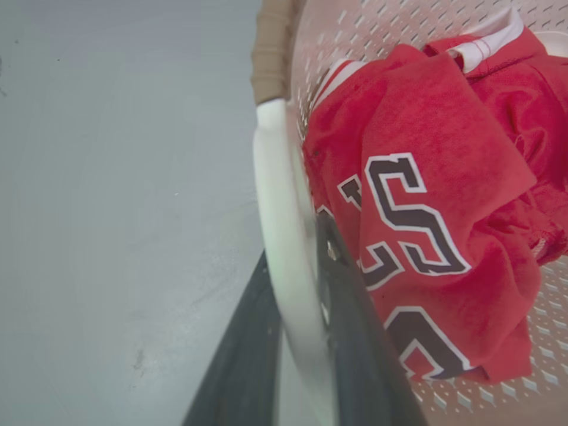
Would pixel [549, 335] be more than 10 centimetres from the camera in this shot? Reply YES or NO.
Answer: YES
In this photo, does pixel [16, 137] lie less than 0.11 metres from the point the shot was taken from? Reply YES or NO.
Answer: NO
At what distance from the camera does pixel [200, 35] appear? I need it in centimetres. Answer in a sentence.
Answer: From the lens, pixel [200, 35] is about 23.5 centimetres away.
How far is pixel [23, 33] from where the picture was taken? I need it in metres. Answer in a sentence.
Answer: The range from the camera to pixel [23, 33] is 0.249 metres.
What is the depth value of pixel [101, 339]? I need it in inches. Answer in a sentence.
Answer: From the viewpoint of this photo, pixel [101, 339] is 11.1 inches away.
